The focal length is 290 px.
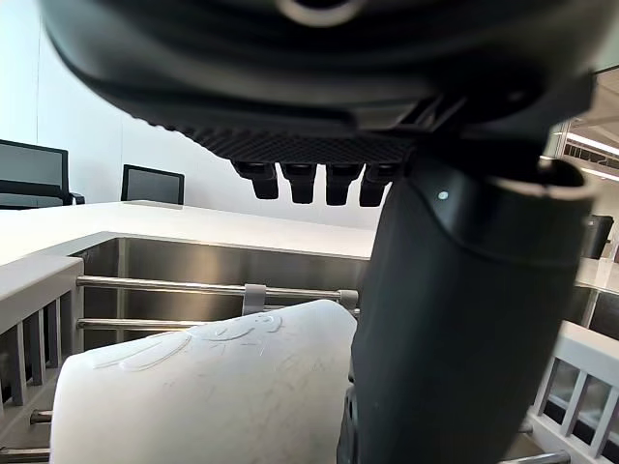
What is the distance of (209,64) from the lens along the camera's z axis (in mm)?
44

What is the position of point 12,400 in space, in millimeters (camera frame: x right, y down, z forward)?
(-150, 76, 134)

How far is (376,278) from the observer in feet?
0.204

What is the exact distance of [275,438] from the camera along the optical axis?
0.100m

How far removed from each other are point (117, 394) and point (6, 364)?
86mm

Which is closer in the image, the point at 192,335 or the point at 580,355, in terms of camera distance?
the point at 192,335

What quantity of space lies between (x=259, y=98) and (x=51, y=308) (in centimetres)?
19.5

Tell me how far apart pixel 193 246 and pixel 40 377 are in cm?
19.4

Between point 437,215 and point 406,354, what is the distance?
26 millimetres

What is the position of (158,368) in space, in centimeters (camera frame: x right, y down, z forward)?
(-6.2, 4.7, 10.9)

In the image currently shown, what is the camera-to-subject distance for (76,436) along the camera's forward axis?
90mm

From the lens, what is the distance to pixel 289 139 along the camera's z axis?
2.55 inches

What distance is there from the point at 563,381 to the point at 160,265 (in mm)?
373

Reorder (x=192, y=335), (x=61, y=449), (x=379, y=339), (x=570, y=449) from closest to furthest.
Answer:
(x=379, y=339) → (x=61, y=449) → (x=192, y=335) → (x=570, y=449)

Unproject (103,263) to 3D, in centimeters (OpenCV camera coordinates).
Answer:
(-20.6, 1.8, 27.2)

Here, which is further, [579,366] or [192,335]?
[579,366]

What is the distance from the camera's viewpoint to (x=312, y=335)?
128 mm

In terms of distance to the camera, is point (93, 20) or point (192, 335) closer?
point (93, 20)

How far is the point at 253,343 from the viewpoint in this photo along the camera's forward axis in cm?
12.2

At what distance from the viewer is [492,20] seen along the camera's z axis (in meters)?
0.037

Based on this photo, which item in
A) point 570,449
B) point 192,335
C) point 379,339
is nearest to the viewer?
point 379,339

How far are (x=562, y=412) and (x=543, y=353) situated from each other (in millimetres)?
214

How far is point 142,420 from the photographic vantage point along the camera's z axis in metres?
0.096
